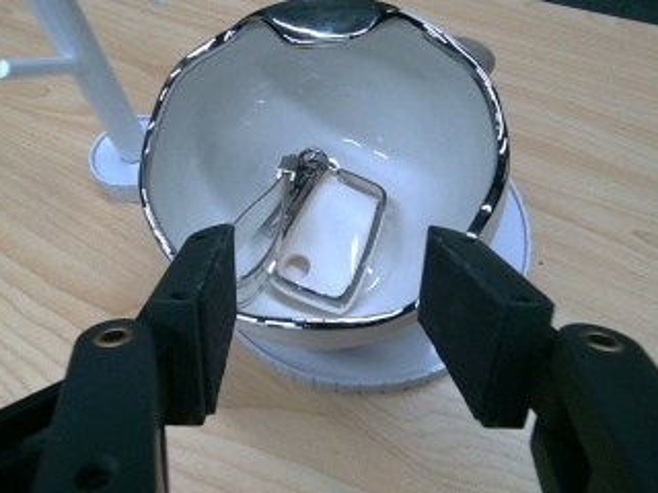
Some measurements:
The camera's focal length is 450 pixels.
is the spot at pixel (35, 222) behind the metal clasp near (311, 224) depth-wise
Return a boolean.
true

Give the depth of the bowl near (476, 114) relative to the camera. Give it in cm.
16.3 cm from the camera.

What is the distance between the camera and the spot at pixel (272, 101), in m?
Close to 0.209 m.

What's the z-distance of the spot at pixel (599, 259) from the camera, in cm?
Its depth is about 23.5 cm.

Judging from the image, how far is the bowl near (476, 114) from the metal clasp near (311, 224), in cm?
About 8.6 cm apart.

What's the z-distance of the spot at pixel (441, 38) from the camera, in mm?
About 160 mm from the camera.

